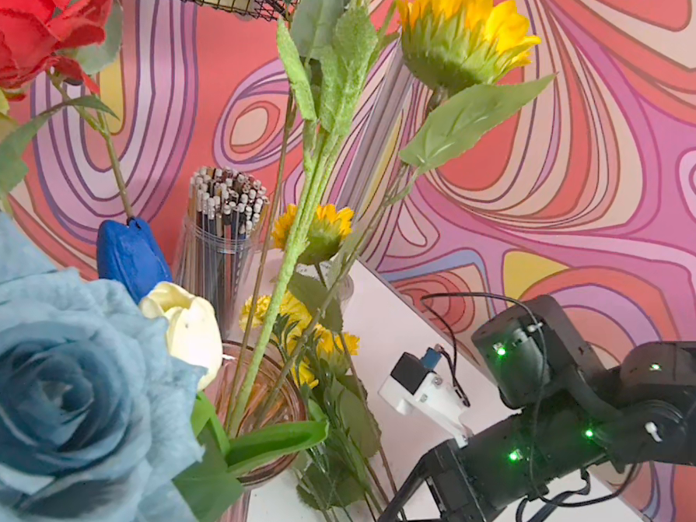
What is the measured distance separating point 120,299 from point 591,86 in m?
0.70

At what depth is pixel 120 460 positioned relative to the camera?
0.11 metres

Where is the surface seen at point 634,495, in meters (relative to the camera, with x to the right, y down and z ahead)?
(0.413, 0.318, 0.749)

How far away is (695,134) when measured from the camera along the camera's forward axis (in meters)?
0.63

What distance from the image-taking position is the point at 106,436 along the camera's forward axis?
0.366 ft

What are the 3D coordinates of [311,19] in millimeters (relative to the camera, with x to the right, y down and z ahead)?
(-23, -138, 324)

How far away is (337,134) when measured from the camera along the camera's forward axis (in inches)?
12.13

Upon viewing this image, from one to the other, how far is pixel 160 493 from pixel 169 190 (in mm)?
593

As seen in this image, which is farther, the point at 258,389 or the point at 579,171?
the point at 579,171

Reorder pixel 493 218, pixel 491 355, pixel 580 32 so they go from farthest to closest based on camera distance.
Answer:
pixel 493 218 → pixel 580 32 → pixel 491 355

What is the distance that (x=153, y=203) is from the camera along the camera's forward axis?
2.175 ft

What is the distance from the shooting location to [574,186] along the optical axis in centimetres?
72.5

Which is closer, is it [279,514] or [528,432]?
[528,432]

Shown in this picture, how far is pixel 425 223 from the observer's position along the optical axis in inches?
35.13

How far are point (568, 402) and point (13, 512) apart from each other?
0.39 meters

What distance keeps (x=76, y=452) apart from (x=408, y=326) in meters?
0.72

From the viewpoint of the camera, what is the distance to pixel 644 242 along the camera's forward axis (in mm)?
680

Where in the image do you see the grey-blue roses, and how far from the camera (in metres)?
[12, 403], 0.099 metres
